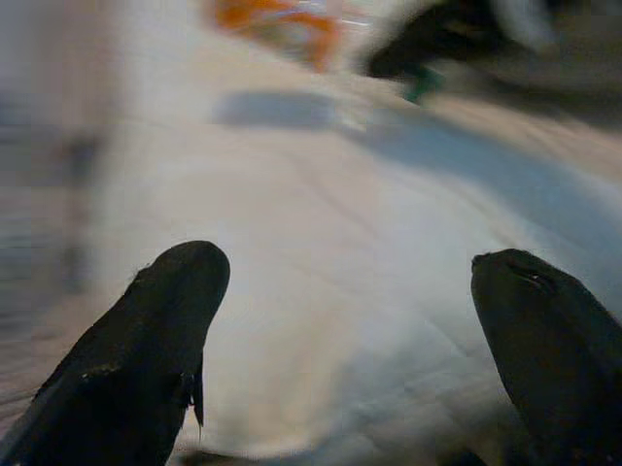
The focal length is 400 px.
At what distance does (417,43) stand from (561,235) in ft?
0.606

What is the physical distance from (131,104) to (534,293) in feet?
1.459

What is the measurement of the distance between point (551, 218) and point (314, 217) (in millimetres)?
189

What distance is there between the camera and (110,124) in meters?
0.401

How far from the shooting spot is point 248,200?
323 millimetres

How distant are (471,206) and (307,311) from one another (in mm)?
158

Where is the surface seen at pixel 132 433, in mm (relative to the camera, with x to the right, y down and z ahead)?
(-29, 32, 64)

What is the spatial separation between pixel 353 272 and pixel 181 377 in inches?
8.53

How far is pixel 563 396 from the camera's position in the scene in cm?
6.8

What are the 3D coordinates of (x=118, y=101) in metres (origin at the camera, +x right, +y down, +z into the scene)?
(-0.209, -0.142, 0.426)

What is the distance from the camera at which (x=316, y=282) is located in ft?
0.919

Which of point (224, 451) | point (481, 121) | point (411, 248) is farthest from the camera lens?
point (481, 121)

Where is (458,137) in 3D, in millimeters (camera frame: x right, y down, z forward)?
(130, -87, 357)

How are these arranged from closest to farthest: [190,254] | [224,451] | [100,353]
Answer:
[100,353]
[190,254]
[224,451]

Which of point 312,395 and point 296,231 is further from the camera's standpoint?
point 296,231

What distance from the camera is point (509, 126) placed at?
1.206ft

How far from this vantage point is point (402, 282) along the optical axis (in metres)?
0.283

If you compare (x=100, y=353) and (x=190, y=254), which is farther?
(x=190, y=254)

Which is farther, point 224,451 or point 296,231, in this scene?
point 296,231

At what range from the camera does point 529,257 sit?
0.282ft

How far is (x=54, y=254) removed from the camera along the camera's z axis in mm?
265

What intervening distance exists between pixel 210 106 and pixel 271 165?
0.378 feet

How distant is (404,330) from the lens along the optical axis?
272 millimetres
